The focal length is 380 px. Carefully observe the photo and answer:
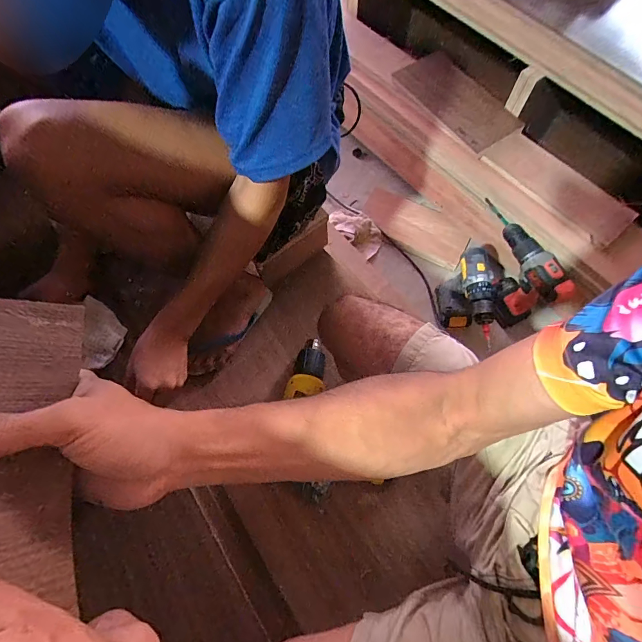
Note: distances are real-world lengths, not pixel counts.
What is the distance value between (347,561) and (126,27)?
887 mm

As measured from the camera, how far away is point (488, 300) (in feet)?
2.431

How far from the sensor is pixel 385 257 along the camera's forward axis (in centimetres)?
99.6

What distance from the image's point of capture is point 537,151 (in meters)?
0.826

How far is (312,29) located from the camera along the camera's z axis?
1.290ft

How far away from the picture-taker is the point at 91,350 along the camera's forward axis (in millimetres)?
685

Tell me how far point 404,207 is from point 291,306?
46.2 centimetres

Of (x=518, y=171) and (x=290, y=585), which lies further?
(x=518, y=171)

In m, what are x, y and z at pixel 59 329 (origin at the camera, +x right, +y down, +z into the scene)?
(-0.173, 0.006, 0.249)

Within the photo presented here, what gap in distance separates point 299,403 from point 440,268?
79.7cm

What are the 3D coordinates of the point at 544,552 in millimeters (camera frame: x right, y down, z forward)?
(215, 223, 362)

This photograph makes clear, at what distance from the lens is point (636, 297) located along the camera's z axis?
24.2 centimetres

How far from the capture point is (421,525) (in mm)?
708

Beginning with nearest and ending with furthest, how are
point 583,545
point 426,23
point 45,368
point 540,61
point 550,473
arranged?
point 45,368, point 583,545, point 550,473, point 540,61, point 426,23

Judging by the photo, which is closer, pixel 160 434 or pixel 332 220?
pixel 160 434

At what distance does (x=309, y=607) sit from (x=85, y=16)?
0.938 metres

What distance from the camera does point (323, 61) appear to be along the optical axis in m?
0.439

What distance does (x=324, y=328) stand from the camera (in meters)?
0.635

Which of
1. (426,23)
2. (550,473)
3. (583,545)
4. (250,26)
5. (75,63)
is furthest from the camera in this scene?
(426,23)

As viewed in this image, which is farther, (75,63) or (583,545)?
(75,63)

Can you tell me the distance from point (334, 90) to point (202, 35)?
0.849 feet

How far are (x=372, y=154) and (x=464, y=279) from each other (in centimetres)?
56.6

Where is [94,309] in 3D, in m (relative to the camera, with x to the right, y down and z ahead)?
(-0.436, -0.023, 0.722)
